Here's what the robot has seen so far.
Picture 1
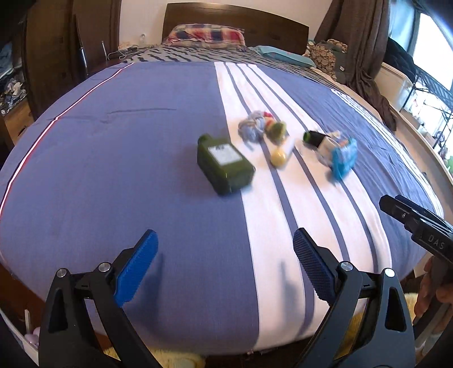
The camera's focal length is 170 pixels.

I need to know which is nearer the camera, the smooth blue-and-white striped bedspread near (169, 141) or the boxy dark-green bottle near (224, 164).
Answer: The boxy dark-green bottle.
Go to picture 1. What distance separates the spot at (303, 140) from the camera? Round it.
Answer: 27 centimeters.
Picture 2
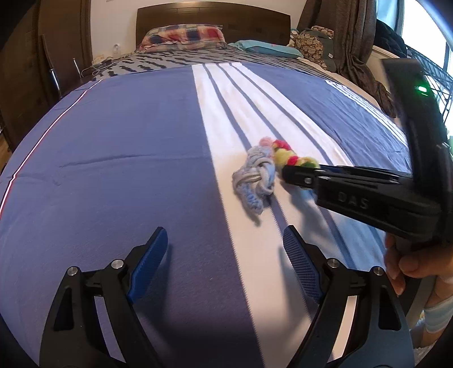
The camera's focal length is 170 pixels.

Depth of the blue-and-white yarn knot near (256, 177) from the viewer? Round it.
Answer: 15 centimeters.
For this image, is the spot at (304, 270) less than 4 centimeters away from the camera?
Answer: No.
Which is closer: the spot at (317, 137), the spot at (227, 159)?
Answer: The spot at (227, 159).
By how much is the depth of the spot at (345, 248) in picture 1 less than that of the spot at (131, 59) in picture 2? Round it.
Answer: 66 centimeters.
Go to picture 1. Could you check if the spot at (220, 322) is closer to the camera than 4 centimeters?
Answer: No.
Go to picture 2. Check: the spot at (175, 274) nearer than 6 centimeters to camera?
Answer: No.
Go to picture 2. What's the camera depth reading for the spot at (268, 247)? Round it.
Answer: 13 centimeters.
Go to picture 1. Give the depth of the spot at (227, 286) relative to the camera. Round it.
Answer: 12 centimeters.
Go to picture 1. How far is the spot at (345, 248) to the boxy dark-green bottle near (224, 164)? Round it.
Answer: 16 centimeters.
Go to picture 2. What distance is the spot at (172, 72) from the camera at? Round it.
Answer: 46 centimeters.
